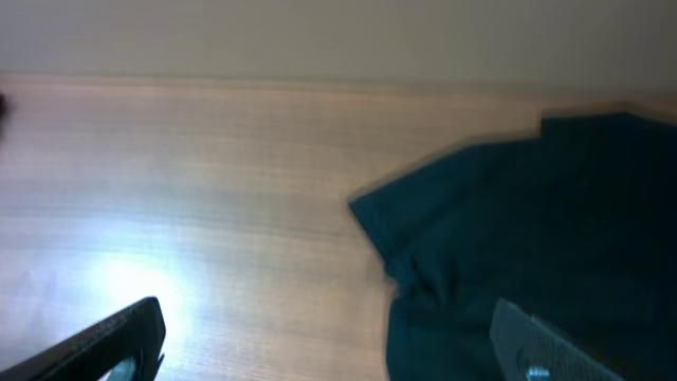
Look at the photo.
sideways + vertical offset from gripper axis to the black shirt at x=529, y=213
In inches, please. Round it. 8 inches to the right, 4 inches down
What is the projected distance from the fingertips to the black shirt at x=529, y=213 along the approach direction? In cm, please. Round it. 25 centimetres
